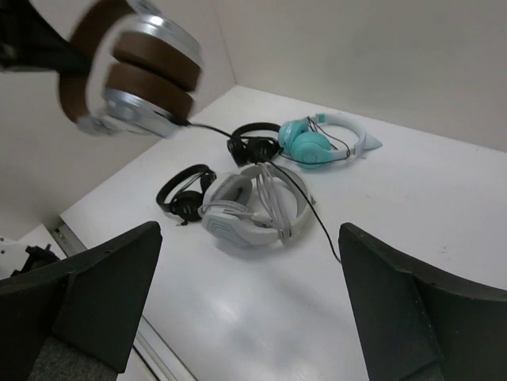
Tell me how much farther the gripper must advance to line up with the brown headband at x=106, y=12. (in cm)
30.8 cm.
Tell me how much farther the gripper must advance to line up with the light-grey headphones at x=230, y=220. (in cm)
23.1 cm.
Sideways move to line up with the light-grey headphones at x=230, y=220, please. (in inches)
Left 1.9 in.
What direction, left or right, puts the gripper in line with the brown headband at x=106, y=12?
Left.
